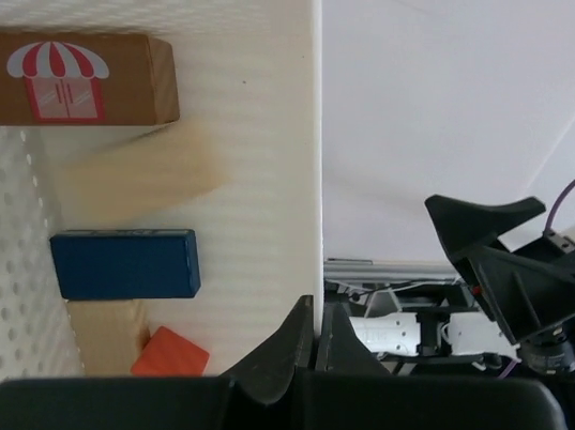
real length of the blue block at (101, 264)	0.066 m
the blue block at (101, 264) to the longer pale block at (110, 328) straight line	0.035 m
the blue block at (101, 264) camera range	0.194 m
